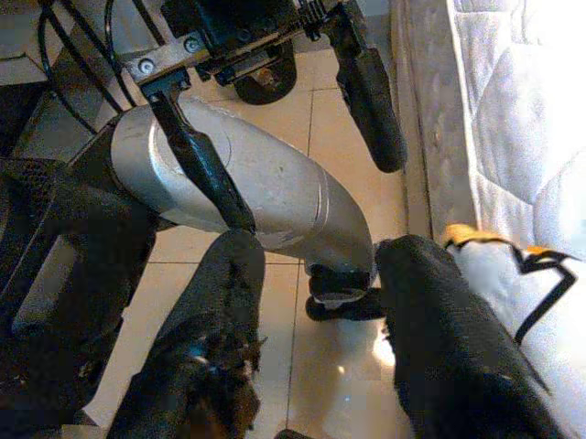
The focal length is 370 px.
- is the surface at (x=376, y=101) further away than 40 centimetres from cam
Write 1 for yes and 0 for no.
= 0
- The surface at (x=237, y=263) is how far from the camera? Answer in centimetres. A rough figure will do. Number only.
= 8
- If you measured straight from the surface at (x=86, y=185) to the surface at (x=274, y=370) with a ruler, what would you get? Answer in centimetres. A rough figure will do. Number only.
= 63
- Calculate the distance from the surface at (x=281, y=417) to the surface at (x=32, y=308). Answer in centimetres. A rough figure will do. Number only.
= 64
- Check: the surface at (x=479, y=181) nearer than 15 centimetres to camera? Write 1 for yes and 0 for no.
= 0
